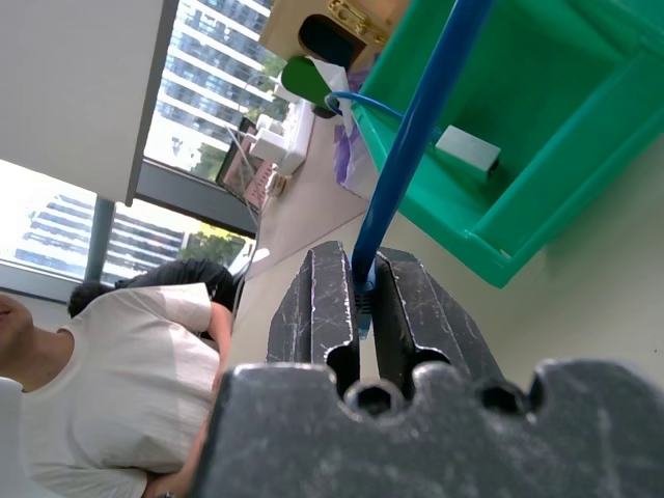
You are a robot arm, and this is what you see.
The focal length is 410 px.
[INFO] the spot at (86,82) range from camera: 84 cm
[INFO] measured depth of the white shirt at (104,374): 82 cm
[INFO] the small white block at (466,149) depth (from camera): 22 cm
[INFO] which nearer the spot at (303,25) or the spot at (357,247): the spot at (357,247)
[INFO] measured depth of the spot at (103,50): 81 cm
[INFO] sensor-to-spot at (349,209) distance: 44 cm
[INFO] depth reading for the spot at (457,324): 7 cm
